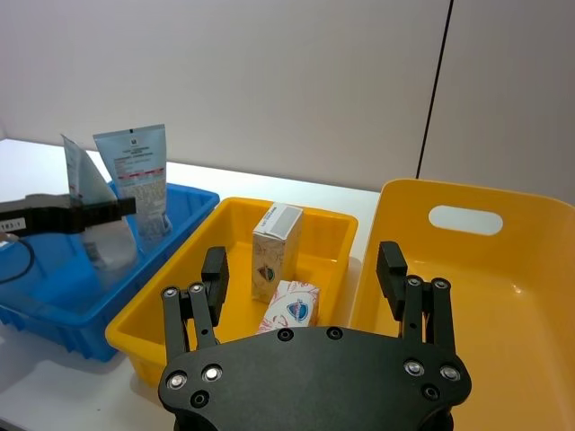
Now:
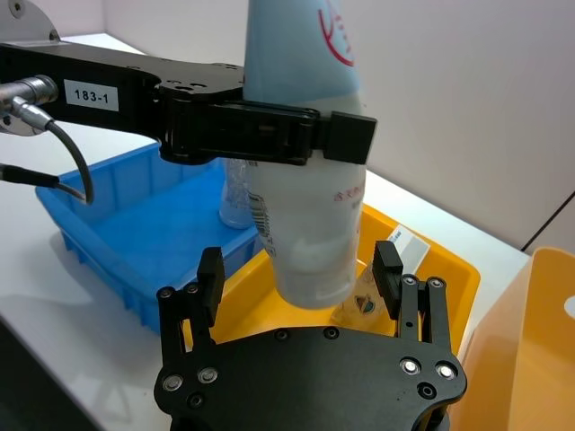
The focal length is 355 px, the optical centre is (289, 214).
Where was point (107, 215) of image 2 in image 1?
[36, 284]
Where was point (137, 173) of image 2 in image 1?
[53, 240]
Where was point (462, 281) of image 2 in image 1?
[343, 231]
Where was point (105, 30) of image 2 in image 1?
[6, 137]
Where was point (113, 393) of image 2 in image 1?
[69, 418]
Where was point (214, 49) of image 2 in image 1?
[107, 122]
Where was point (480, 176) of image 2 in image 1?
[351, 150]
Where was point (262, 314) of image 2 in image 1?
hidden
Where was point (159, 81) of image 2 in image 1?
moved
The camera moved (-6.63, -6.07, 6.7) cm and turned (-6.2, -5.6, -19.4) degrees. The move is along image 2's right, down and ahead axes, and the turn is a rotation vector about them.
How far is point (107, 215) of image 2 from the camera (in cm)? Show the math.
Same point in image 1: (36, 284)
Lens distortion: small
Corrected for the turn = (36, 284) rotated by (6.2, 5.6, 19.4) degrees = (83, 166)
Parallax in y = 166 − 215 = -49 px
Pixels from centre = 166 − 214 = -48 px
Depth = (focal length × move down − pixels from centre × move ahead) / parallax = (355 × (-6.07) − (-48) × 6.7) / (-49) = (-2154.85 − (-321.6)) / (-49) = -1833.25 / (-49) = 37.4 cm
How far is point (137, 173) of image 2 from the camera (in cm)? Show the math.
Same point in image 1: (53, 240)
Lens distortion: small
Corrected for the turn = (53, 240) rotated by (6.2, 5.6, 19.4) degrees = (108, 131)
Parallax in y = 131 − 173 = -42 px
Pixels from centre = 131 − 214 = -83 px
Depth = (focal length × move down − pixels from centre × move ahead) / parallax = (355 × (-6.07) − (-83) × 6.7) / (-42) = (-2154.85 − (-556.1)) / (-42) = -1598.75 / (-42) = 38.1 cm
